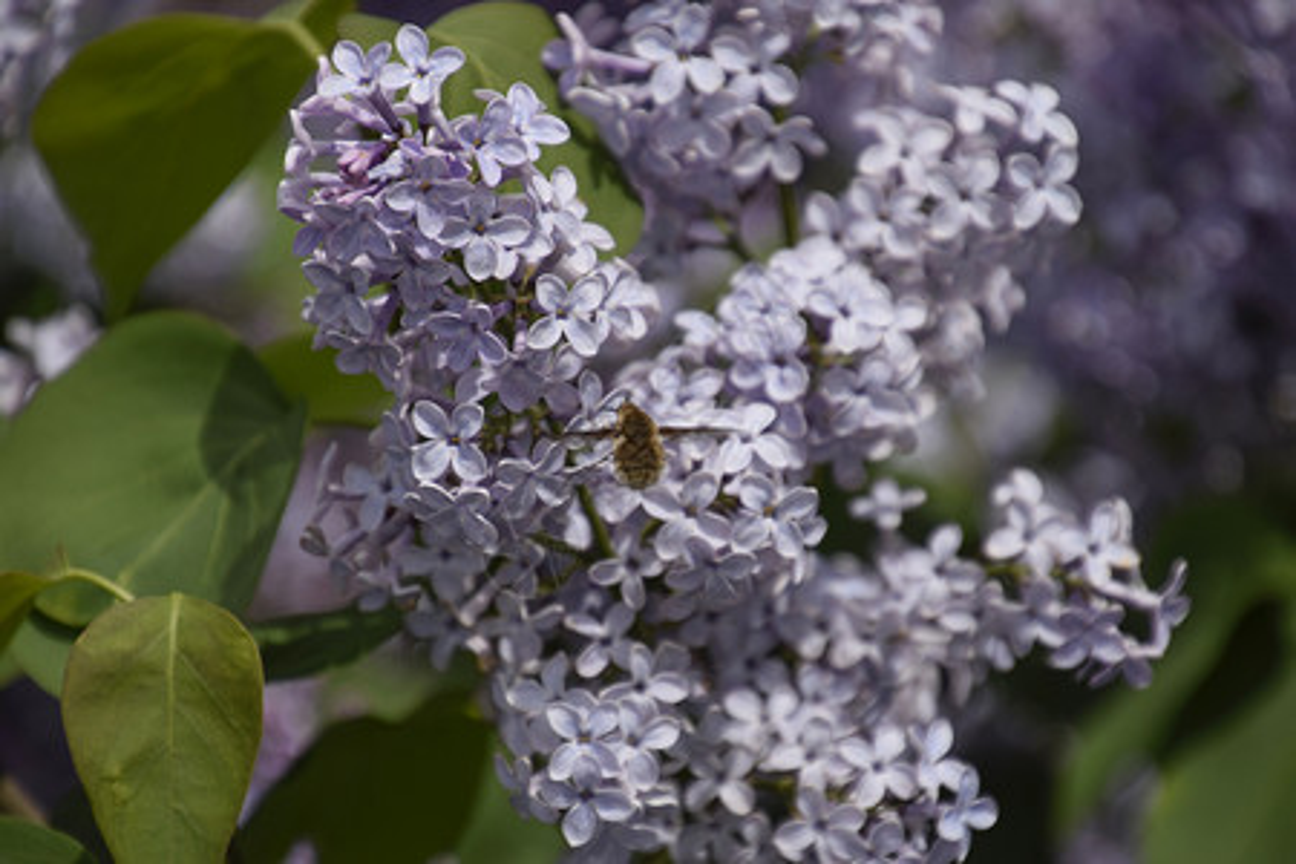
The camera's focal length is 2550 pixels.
Taking its longest dimension, the bee fly measures about 23 millimetres.
In this image, the depth of the large green leaf located at (162, 131) is roughly 406 millimetres.
The distance from the camera to the bee fly comes out to 353 millimetres.
